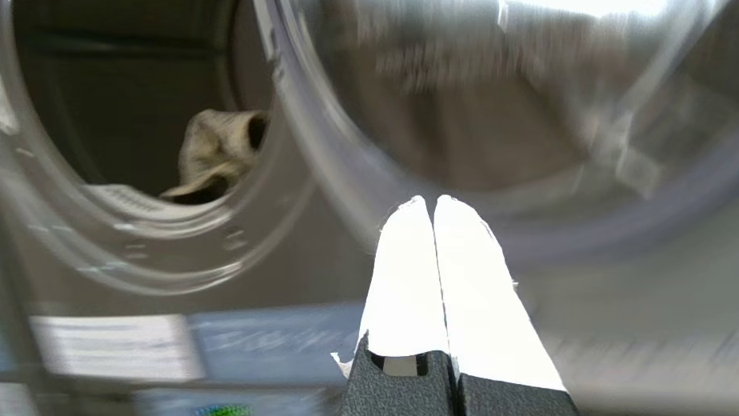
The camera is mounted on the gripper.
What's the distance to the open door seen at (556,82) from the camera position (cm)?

41.0

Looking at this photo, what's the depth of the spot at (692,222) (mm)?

390

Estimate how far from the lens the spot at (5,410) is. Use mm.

880

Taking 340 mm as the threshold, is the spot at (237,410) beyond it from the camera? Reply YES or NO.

YES.

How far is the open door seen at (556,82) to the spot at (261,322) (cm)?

41.0

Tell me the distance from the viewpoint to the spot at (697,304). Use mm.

401

